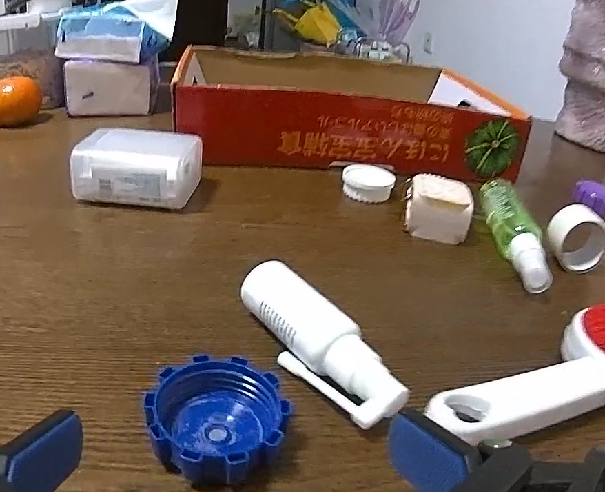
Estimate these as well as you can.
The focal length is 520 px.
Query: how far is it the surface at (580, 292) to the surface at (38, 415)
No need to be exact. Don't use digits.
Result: thirty-three centimetres
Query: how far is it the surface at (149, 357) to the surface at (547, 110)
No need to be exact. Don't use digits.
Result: one hundred twenty-seven centimetres
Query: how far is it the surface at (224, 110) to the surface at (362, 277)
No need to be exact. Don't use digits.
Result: nineteen centimetres
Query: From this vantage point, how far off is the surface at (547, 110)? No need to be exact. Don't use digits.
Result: one hundred twenty centimetres
